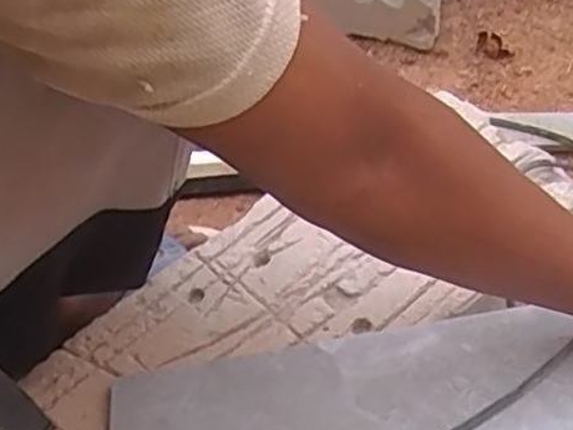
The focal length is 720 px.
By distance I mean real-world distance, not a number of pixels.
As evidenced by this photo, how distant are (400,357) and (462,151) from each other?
184 mm

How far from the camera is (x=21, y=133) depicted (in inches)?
13.73

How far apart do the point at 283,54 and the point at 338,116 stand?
0.151ft

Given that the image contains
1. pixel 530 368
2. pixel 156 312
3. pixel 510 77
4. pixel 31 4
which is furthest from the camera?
pixel 510 77

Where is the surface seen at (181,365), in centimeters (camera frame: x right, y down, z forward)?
(-7.3, 10.6, 50.7)

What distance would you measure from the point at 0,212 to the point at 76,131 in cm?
5.6

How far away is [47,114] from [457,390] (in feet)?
0.96

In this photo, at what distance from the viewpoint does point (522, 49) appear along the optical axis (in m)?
0.86

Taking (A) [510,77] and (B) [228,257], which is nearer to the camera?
(B) [228,257]

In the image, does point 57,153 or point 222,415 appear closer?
point 57,153

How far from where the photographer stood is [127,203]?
404mm

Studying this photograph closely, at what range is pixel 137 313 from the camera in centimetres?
55.1

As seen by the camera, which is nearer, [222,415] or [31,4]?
[31,4]

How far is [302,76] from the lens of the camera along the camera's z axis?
283 millimetres

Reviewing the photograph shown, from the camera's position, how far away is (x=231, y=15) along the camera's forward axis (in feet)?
0.83

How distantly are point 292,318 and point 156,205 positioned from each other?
0.16 metres

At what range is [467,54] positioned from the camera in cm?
86.0

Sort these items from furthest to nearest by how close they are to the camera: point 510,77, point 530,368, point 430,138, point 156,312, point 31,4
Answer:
1. point 510,77
2. point 156,312
3. point 530,368
4. point 430,138
5. point 31,4

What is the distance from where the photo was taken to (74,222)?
1.280 ft

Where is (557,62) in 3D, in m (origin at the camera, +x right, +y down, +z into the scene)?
(0.321, -0.179, 0.834)

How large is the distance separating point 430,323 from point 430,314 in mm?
17

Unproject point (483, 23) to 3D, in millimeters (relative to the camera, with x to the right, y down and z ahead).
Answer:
(252, -242, 910)

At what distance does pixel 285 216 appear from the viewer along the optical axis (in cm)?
59.6
